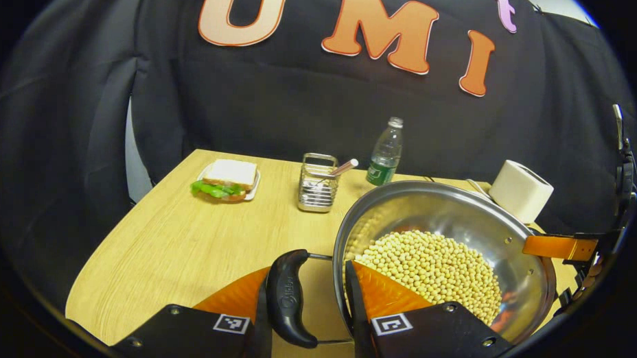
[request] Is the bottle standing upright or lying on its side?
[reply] The bottle is standing upright.
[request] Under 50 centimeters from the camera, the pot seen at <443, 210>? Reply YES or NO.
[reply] YES
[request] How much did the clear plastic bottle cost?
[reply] I can't tell what the bottle cost from the photo.
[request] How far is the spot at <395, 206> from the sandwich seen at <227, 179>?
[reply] 31.9 centimeters
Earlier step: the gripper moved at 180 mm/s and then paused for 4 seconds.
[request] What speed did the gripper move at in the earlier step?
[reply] 180 mm/s
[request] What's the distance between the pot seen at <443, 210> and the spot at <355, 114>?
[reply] 50.7 centimeters
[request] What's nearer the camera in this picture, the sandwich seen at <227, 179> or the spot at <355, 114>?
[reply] the sandwich seen at <227, 179>
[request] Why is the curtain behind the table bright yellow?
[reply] The curtain behind the table is actually black, not yellow.
